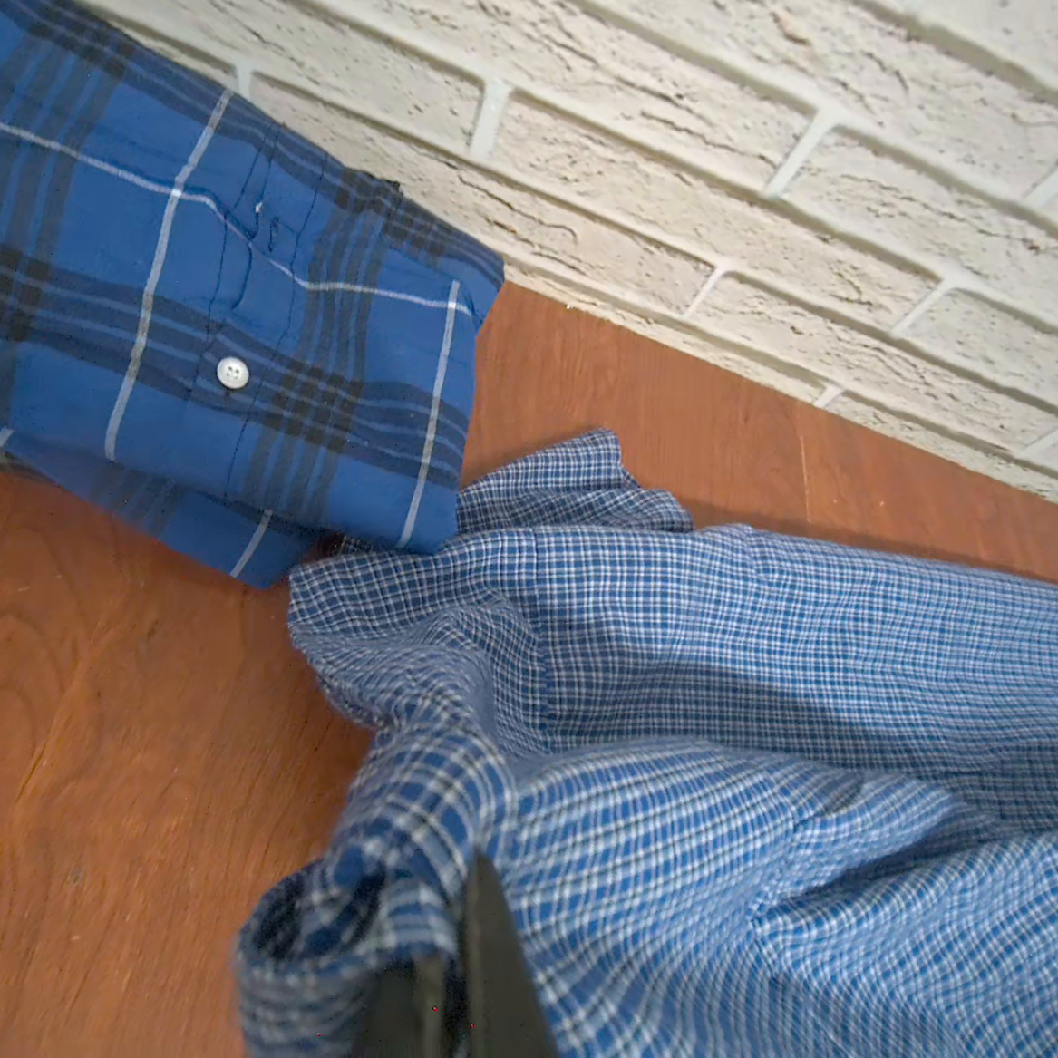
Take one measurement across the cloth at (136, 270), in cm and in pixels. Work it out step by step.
Physical size ~ 17.5 cm
Endpoints: (26, 463), (236, 96)
Size in pixels = sqrt((236 - 26)**2 + (463 - 96)**2) = 423 px
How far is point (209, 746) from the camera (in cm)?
26.9
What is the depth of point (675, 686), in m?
0.312
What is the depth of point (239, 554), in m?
0.281
